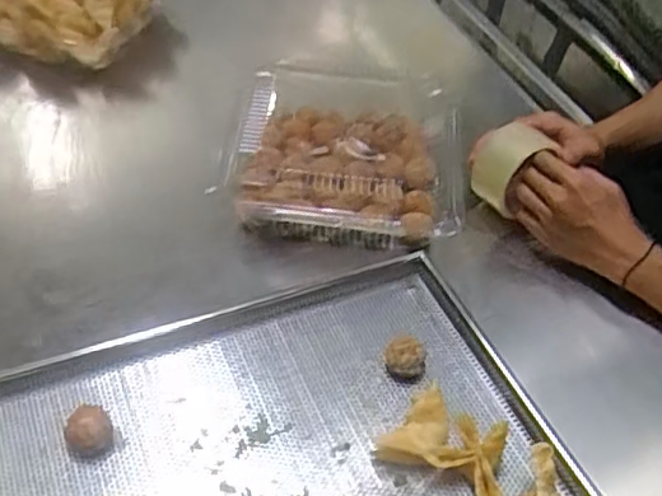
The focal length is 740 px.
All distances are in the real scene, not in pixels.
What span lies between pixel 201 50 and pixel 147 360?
1.897 feet

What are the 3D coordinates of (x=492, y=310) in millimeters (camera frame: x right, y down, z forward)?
(174, 68, 796)

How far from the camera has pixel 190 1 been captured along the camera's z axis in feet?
3.560

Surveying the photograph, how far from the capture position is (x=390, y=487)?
0.616 m

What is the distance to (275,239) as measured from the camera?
2.675ft

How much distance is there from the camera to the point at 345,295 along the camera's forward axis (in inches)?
29.02

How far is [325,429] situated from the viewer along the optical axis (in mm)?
650

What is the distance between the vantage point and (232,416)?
2.123ft

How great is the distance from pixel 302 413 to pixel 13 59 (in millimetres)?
712

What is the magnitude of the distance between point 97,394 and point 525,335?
439 millimetres

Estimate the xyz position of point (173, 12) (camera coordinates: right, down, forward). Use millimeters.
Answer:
(-229, -344, 1070)

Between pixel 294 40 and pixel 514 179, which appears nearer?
pixel 514 179

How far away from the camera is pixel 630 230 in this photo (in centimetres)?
75.3

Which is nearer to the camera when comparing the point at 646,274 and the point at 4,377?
the point at 4,377

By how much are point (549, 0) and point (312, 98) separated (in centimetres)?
132.3

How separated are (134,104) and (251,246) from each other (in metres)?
0.405

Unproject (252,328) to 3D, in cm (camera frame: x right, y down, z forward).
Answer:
(-7.5, 7.7, 70.1)

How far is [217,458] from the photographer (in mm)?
623

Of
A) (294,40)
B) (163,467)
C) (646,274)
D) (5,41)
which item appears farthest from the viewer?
(294,40)

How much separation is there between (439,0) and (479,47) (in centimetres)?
22.9

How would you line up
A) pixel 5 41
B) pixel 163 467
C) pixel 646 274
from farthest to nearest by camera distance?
1. pixel 5 41
2. pixel 646 274
3. pixel 163 467

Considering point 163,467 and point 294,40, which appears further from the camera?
point 294,40

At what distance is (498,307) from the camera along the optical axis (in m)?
0.794
